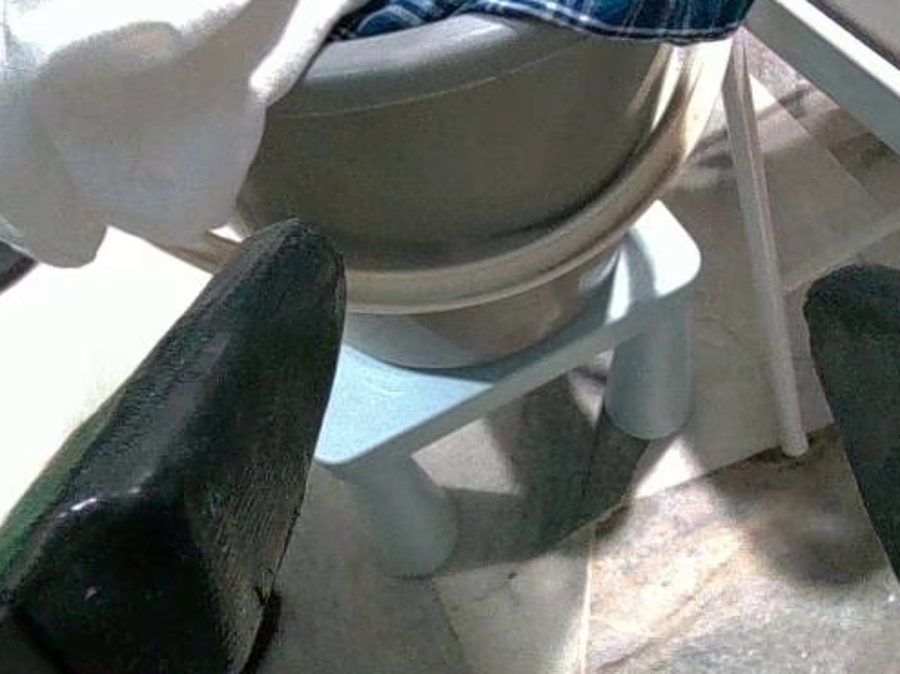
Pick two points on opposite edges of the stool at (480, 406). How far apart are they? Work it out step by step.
True size ≈ 27.1 cm
Endpoints: (346, 483), (695, 283)
Size in pixels = √((695 − 346)² + (483 − 283)²) = 402 px
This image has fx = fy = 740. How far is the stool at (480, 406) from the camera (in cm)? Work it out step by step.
Distance from the camera = focal length × true size / size in pixels = 740 × 27.1 / 402 = 49.9 cm
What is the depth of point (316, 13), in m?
0.19
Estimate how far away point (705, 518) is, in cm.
70.0
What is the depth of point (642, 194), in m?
0.34
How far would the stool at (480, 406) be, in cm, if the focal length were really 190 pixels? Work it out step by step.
Distance from the camera = focal length × true size / size in pixels = 190 × 27.1 / 402 = 12.8 cm
